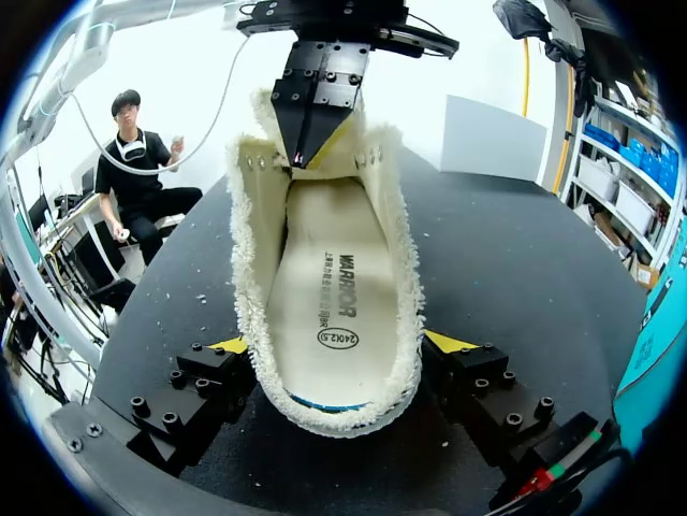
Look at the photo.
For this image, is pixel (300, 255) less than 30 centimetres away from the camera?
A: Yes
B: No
A

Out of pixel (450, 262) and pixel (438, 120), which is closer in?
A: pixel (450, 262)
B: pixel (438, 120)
A

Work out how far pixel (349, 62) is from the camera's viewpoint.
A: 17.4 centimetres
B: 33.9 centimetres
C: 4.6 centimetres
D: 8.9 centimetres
D

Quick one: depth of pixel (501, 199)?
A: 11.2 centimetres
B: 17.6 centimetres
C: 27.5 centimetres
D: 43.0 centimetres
C

